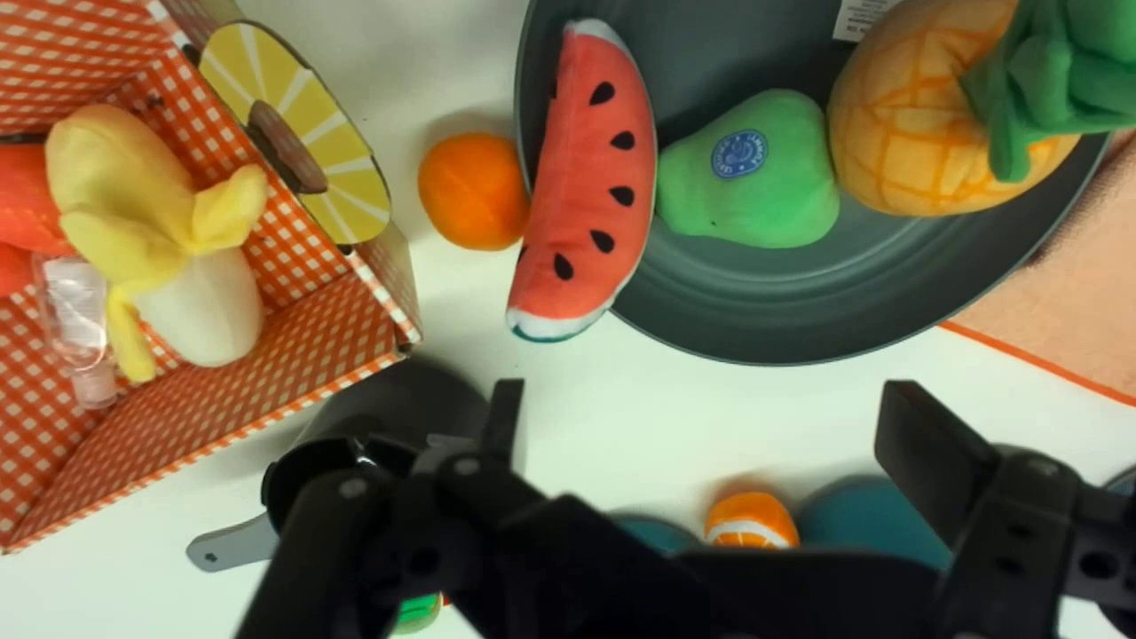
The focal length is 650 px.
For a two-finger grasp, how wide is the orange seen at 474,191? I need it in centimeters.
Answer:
4.8 centimeters
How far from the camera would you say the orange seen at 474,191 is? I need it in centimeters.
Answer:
29.3 centimeters
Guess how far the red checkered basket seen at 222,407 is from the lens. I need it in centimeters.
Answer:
31.1 centimeters
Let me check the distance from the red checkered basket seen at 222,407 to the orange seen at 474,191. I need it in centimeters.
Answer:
15.9 centimeters
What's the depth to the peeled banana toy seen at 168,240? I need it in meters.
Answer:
0.292 meters
